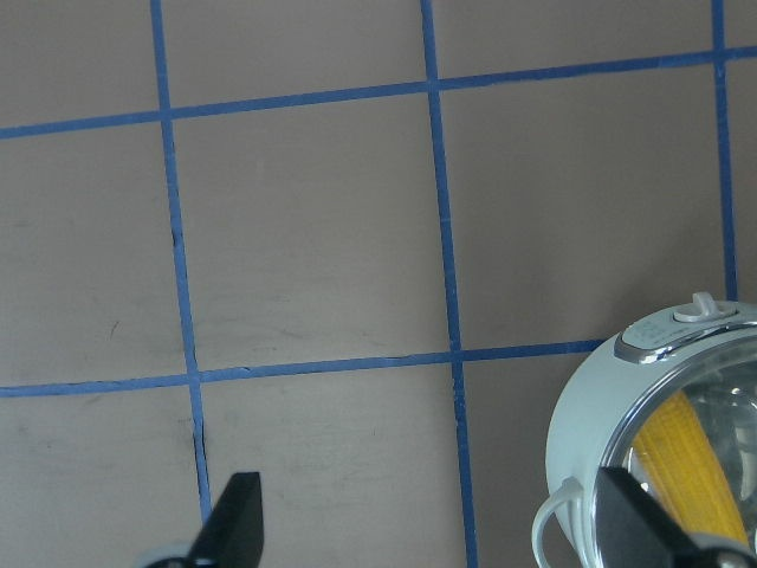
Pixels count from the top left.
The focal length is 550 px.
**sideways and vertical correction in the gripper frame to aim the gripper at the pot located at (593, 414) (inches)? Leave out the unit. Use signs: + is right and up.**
(+5.4, -2.2)

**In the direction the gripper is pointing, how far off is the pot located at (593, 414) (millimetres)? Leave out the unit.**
220

